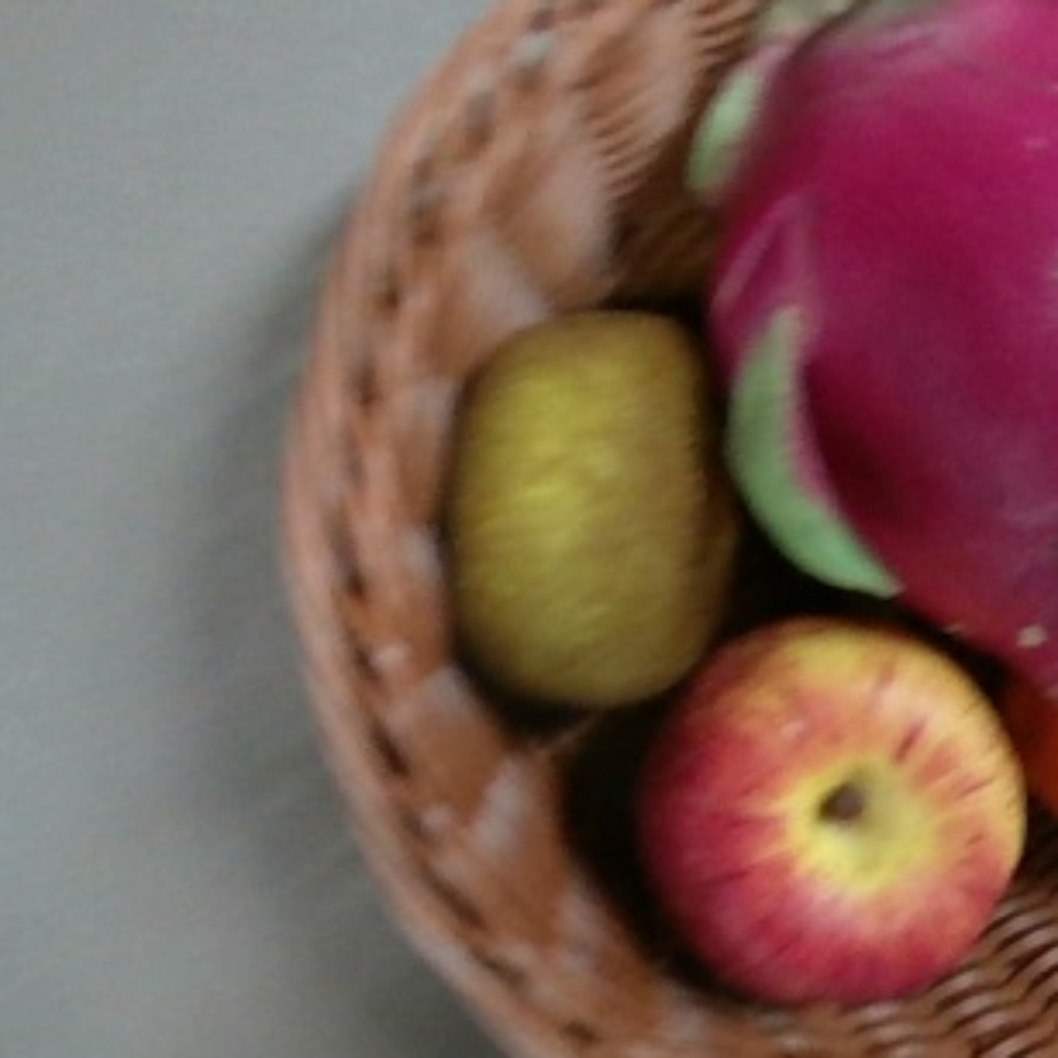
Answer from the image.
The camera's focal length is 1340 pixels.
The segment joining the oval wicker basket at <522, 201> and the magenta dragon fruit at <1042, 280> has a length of 0.088 metres.
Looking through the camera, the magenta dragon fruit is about 0.194 metres away.
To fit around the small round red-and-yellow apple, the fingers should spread 0.068 metres.
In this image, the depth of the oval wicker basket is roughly 0.223 metres.
